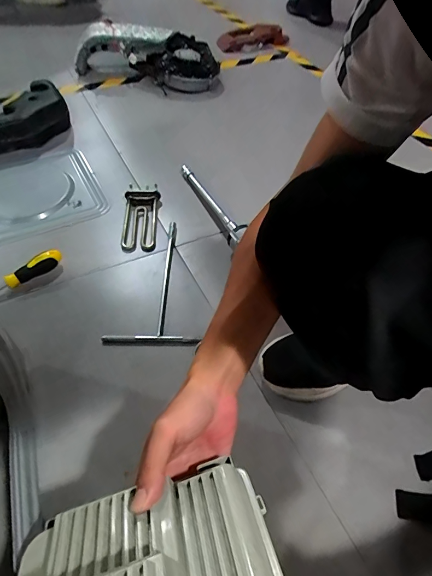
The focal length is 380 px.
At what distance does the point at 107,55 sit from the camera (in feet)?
3.862

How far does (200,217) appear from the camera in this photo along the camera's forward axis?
80.7 centimetres

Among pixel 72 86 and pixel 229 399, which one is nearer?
pixel 229 399

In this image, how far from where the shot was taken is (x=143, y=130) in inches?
40.67

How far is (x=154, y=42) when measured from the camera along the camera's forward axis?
46.46 inches

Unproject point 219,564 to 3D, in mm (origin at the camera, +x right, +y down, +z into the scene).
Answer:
(2, 180, 245)

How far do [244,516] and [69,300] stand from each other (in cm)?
50.2

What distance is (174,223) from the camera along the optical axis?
78.2cm

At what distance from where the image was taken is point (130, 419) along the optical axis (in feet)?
1.759

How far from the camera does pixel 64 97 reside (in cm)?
105.8

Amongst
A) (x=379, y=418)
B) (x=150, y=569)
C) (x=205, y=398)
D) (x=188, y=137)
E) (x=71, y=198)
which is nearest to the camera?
(x=150, y=569)

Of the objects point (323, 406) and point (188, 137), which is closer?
point (323, 406)

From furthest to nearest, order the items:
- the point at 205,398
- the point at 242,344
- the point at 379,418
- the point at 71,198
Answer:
the point at 71,198
the point at 379,418
the point at 242,344
the point at 205,398

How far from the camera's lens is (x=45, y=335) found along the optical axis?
618mm

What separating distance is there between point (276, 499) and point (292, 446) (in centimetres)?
7.2

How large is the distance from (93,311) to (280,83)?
1080 mm

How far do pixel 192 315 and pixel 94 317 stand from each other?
240mm

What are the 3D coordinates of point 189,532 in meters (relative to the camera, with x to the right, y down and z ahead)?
(-0.019, 0.172, 0.266)

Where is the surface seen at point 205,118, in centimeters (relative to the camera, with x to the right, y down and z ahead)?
(-3.1, -51.8, 115.2)

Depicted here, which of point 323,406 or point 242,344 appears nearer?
point 242,344

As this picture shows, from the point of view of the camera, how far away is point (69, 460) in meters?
0.521

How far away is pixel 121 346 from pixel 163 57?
0.977m

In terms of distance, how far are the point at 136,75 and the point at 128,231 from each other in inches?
28.94
